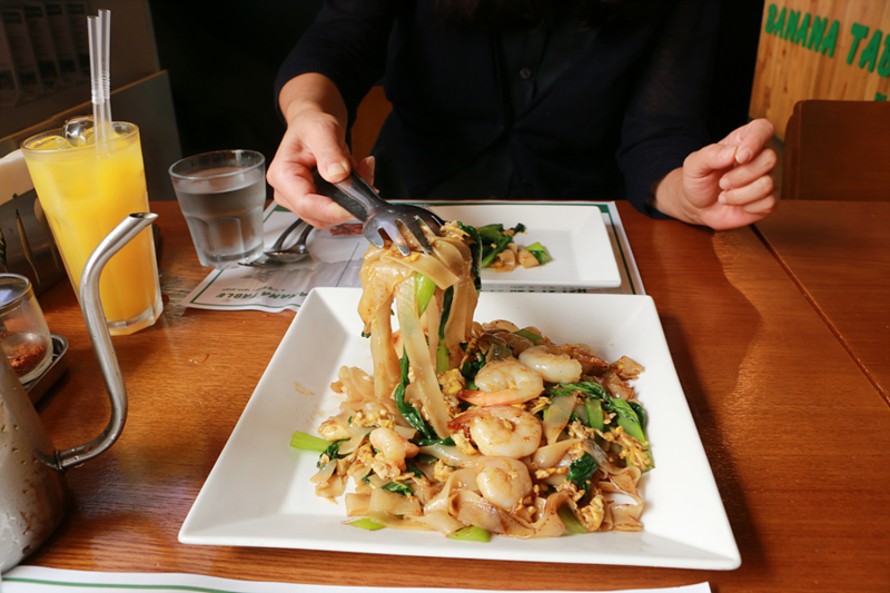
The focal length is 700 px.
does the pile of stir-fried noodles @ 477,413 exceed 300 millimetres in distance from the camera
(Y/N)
Y
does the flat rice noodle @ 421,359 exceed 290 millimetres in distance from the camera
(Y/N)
Y
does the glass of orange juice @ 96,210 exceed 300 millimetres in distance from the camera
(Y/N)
Y
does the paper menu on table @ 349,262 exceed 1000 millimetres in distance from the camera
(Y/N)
N
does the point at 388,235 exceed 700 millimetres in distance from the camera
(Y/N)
N
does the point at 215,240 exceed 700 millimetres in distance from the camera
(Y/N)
N
